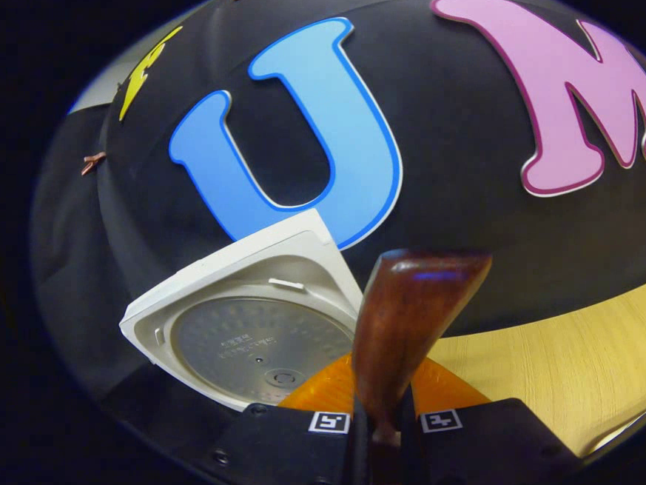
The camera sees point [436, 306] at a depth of fifty-eight millimetres.
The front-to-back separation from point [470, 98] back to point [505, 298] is one hundred twenty-nine millimetres.
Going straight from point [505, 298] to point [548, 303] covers one hundred six millimetres.
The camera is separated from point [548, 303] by two hundred fifty-two millimetres.
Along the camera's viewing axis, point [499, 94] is one hundred thirty-two millimetres out.
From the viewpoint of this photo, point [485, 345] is three hundred sixty-three millimetres away.
